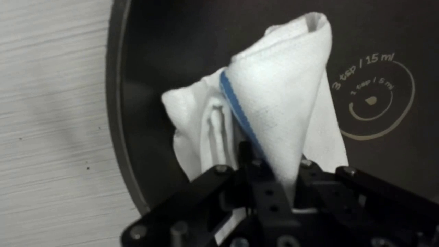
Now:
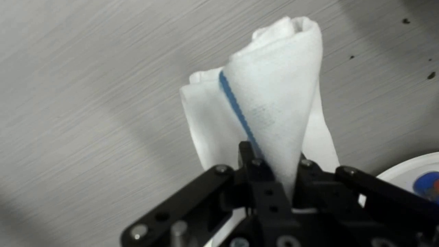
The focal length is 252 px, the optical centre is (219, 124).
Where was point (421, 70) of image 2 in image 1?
out of view
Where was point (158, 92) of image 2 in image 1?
out of view
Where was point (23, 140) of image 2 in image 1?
out of view
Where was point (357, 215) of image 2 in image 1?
on the gripper
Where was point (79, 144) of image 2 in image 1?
out of view
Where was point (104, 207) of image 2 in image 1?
out of view
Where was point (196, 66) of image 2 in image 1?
out of view
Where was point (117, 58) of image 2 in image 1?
out of view
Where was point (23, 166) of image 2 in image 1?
out of view
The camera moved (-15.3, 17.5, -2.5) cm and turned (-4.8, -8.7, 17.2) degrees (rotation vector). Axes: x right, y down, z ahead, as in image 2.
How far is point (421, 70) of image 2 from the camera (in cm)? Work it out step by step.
Same point in image 1: out of view, so can't triangulate
Depth ≈ 27.2 cm
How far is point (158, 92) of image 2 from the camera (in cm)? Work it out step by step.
Same point in image 1: out of view, so can't triangulate
Depth ≈ 28.0 cm
